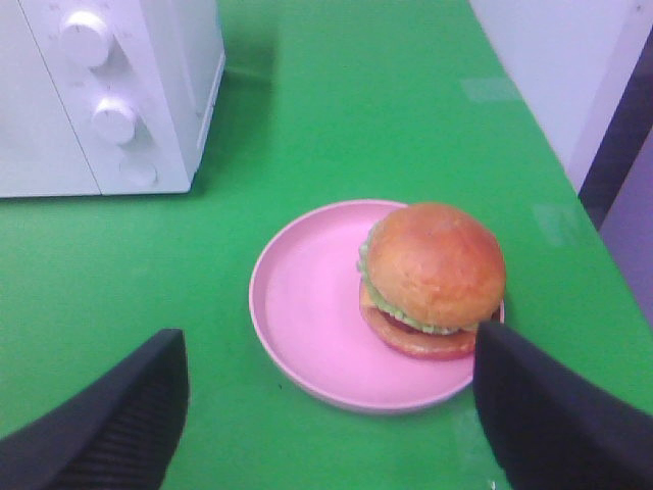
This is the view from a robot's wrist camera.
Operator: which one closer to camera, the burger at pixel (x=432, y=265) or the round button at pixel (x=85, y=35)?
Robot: the burger
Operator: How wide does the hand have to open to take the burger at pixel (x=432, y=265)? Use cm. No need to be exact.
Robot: 10 cm
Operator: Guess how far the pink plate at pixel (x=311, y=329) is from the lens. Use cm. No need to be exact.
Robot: 42 cm
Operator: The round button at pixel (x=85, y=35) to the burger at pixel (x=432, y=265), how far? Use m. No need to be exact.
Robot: 0.31 m
